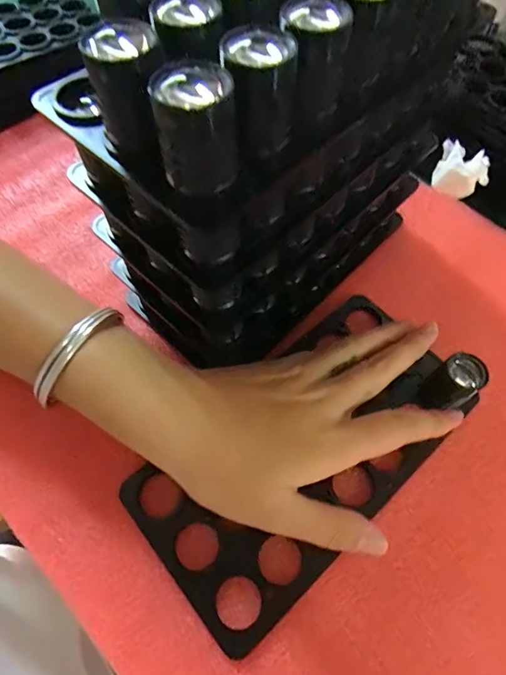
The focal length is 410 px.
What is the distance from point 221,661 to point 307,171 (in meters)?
0.22

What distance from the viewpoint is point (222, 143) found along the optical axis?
123 mm

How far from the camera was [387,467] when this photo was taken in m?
0.23

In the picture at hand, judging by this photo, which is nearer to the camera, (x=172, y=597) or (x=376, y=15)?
(x=376, y=15)

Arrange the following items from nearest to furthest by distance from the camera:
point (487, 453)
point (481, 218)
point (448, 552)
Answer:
point (448, 552) → point (487, 453) → point (481, 218)

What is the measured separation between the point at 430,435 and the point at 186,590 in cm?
14.5

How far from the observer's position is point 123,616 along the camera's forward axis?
0.20 metres

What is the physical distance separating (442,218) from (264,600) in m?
0.29

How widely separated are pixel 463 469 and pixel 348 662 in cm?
11.4

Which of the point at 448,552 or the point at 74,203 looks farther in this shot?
the point at 74,203

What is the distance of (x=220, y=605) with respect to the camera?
0.20 metres

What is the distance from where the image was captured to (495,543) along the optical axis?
0.704 ft

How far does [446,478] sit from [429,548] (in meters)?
0.04

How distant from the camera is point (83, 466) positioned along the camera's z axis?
0.752ft

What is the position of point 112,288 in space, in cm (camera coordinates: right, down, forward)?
(-9.7, -3.4, 28.2)

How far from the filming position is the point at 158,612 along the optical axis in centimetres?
19.7

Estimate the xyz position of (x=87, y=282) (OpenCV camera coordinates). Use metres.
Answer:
(-0.115, -0.038, 0.285)

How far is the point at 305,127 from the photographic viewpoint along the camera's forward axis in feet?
0.50

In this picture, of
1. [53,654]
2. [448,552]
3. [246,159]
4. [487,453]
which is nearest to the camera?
[246,159]

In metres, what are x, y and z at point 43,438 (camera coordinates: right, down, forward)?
(-0.119, 0.057, 0.232)

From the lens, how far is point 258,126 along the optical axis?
0.434 ft

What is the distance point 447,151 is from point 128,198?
28.7cm
